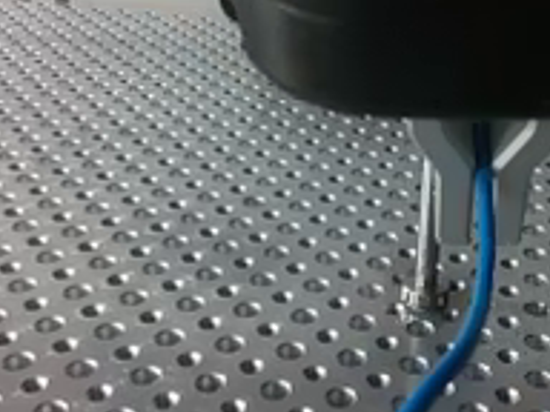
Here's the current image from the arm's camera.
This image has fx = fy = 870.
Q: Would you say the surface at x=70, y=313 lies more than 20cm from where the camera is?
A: yes
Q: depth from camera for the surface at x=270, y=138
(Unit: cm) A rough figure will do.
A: 45cm
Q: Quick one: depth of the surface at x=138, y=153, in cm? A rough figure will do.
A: 43cm
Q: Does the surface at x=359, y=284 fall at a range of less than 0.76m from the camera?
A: yes
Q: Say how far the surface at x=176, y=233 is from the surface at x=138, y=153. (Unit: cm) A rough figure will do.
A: 8cm
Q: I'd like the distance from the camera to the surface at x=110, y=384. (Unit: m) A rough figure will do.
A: 0.27m
